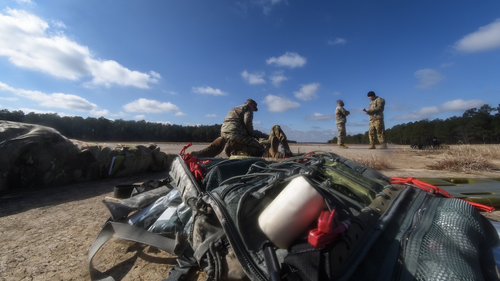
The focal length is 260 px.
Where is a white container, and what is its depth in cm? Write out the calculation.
Pixel: (291, 212)
Opposite edges: (269, 238), (313, 187)
Size in pixels = sqrt((313 - 269)^2 + (238 - 187)^2) = 67 px
Real size: about 11.8 cm
Depth = focal length * real size / size in pixels = 260 * 11.8 / 67 = 45.8 cm
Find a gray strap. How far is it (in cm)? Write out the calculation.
Pixel: (125, 235)
Opposite edges: (89, 253), (174, 239)
Size in pixels = sqrt((174 - 89)^2 + (253 - 239)^2) = 86 px
Real size: about 20.8 cm
Depth = focal length * real size / size in pixels = 260 * 20.8 / 86 = 62.9 cm
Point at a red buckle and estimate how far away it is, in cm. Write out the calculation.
Pixel: (327, 229)
Opposite edges: (310, 244), (348, 220)
Size in pixels = sqrt((348 - 310)^2 + (244 - 220)^2) = 45 px
Real size: about 7.1 cm
Depth = focal length * real size / size in pixels = 260 * 7.1 / 45 = 41.0 cm
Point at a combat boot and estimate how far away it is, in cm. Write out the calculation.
Pixel: (211, 149)
Opposite edges: (194, 156), (225, 142)
Size in pixels = sqrt((225 - 194)^2 + (156 - 142)^2) = 34 px
Real size: about 33.3 cm
Depth = focal length * real size / size in pixels = 260 * 33.3 / 34 = 254.6 cm
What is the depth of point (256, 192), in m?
0.512
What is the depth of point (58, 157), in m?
1.346
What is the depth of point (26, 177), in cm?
124.7
